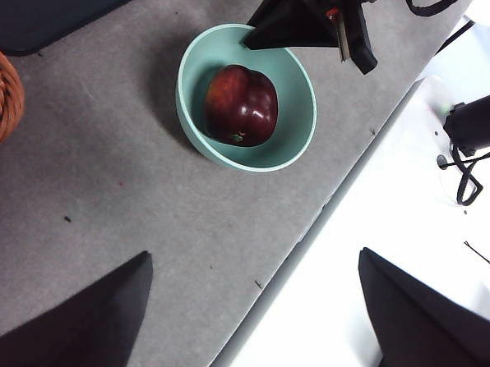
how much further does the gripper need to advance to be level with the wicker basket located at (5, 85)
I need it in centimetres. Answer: 10.4 centimetres
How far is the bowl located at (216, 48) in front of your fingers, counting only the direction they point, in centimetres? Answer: 21.9 centimetres
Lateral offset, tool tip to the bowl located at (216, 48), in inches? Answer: 1.4 inches left
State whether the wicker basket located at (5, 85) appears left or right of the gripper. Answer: left
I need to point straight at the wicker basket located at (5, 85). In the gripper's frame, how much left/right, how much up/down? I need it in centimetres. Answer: 14.0 centimetres left; 4.2 centimetres up
